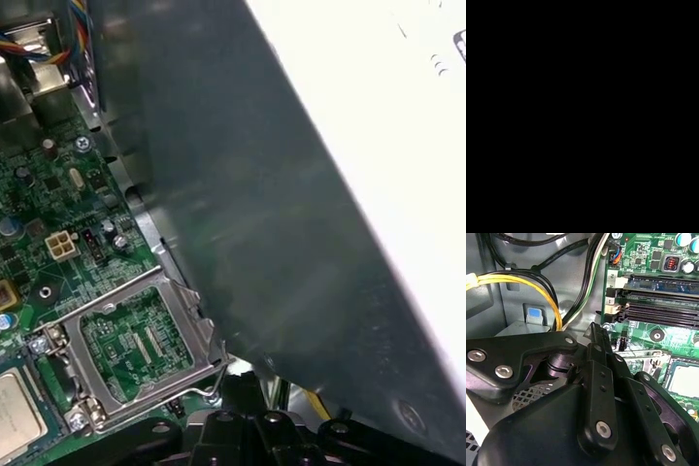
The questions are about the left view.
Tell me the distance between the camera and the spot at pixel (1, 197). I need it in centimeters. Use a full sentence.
The estimated depth of the spot at pixel (1, 197) from the camera is 16.7 centimetres.

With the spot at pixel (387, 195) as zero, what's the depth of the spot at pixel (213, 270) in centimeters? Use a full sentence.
The spot at pixel (213, 270) is farther from the camera than the spot at pixel (387, 195) by 8.1 centimetres.

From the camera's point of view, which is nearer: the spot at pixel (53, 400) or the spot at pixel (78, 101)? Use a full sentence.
Of the spot at pixel (53, 400) and the spot at pixel (78, 101), the shallower in depth is the spot at pixel (53, 400).

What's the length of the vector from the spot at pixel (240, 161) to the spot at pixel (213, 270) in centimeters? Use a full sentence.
The spot at pixel (213, 270) lies at a distance from the spot at pixel (240, 161) of about 6.4 centimetres.

